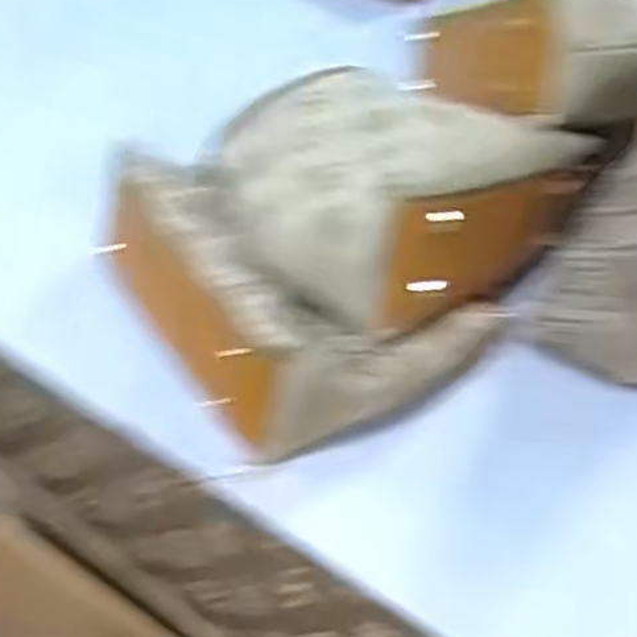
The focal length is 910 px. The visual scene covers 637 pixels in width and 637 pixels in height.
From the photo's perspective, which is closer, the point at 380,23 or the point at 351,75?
the point at 351,75

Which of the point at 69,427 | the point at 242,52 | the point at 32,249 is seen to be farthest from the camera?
the point at 242,52

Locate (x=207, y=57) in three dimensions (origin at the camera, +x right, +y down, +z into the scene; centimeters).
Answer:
(-9.2, -21.4, 78.8)

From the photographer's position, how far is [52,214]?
2.305 ft

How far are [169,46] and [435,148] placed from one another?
428 millimetres

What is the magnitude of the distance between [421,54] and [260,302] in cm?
31.4

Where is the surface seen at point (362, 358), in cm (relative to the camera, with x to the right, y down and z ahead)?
(2.1, 1.9, 43.1)

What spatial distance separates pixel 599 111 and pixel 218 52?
0.384 m

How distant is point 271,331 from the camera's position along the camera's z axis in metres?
0.418

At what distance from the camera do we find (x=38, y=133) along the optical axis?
72.3 cm

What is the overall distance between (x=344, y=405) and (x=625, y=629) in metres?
0.166

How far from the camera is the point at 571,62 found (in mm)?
505

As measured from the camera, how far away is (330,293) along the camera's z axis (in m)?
0.440

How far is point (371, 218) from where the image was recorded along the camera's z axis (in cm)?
41.8

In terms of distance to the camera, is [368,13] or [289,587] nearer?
[289,587]

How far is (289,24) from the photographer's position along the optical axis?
81.7 centimetres

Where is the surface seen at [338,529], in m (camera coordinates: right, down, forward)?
(0.010, 0.102, 0.435)

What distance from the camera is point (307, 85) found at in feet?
1.652

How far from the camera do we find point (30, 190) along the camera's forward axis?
0.704 metres

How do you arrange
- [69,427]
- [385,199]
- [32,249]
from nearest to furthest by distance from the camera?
[385,199] < [69,427] < [32,249]

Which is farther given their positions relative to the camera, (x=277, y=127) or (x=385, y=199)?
(x=277, y=127)

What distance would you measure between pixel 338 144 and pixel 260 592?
0.736ft

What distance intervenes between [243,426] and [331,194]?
0.119 metres
